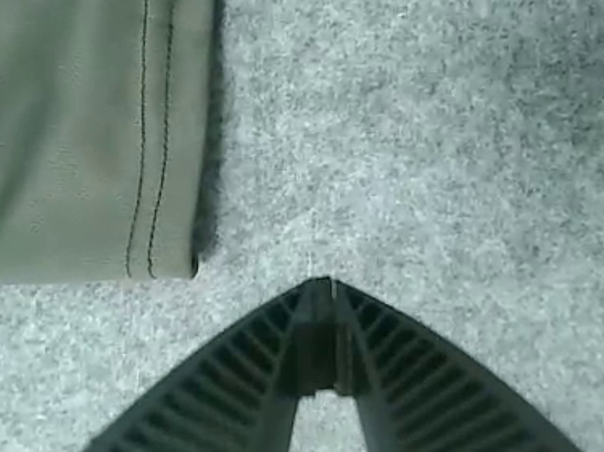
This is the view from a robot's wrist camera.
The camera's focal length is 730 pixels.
Operator: So is the spot at pixel (103, 52) further from the camera than 10 in, would you say?
Robot: no
Operator: From where this photo was taken, how far away is the olive shirt at (24, 29), in inches?
Robot: roughly 8.6 in
Operator: What distance separates the spot at pixel (258, 145) from the camera, in inches?
Robot: roughly 8.6 in
Operator: How much distance separates the camera from the spot at pixel (152, 90), in inches?
Robot: roughly 8.3 in
Operator: Estimate how far from the lens the spot at pixel (590, 370) is. I need it in inches.
Robot: roughly 7.9 in
Operator: Find the distance between the spot at pixel (430, 227) and the camera. I need it in inches.
Robot: roughly 8.2 in
Operator: Roughly how far is the olive shirt at (24, 29) from the spot at pixel (100, 391) in the actual scene, in inches?
Robot: roughly 4.5 in
